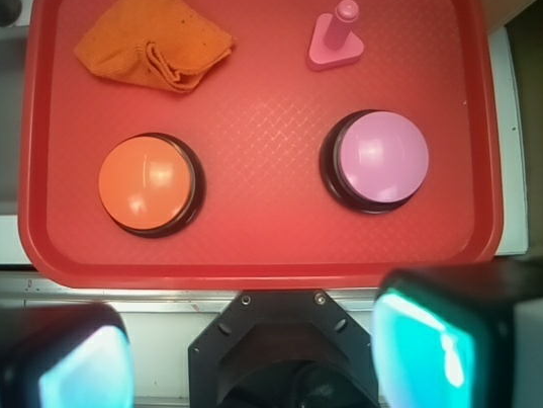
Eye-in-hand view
Can the camera see the orange button right now?
Answer:
yes
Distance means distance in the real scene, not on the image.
How much is the distance from pixel x=161, y=70 to pixel x=445, y=204? A rough figure will do.
Answer:
Just about 27 centimeters.
At which pixel can you see a hot-pink toy bolt, and how far away, in centimeters? Don't guess: give "skip" if it isn't shown.
Answer:
x=336, y=36, 27 centimeters
Is the pink button less than 40 centimeters from the camera? Don't guess: give "skip" if it isn't shown.
Answer:
yes
Find the distance between pixel x=12, y=228 and pixel x=227, y=144. A rough figure will do.
Answer:
About 21 centimeters apart.
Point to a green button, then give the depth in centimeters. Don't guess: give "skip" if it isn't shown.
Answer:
skip
Find the crumpled orange cloth. Give the pixel, then the depth in centimeters. Don't guess: give "skip" if it isn't shown.
Answer:
x=151, y=32, 28 centimeters
